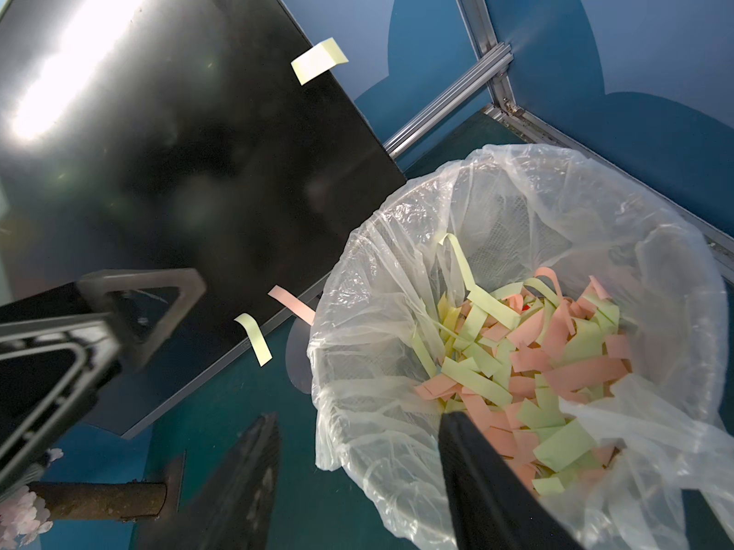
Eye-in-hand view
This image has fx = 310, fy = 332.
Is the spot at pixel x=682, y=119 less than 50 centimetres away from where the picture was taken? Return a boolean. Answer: True
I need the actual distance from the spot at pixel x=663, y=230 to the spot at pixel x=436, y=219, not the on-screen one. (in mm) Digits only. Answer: 151
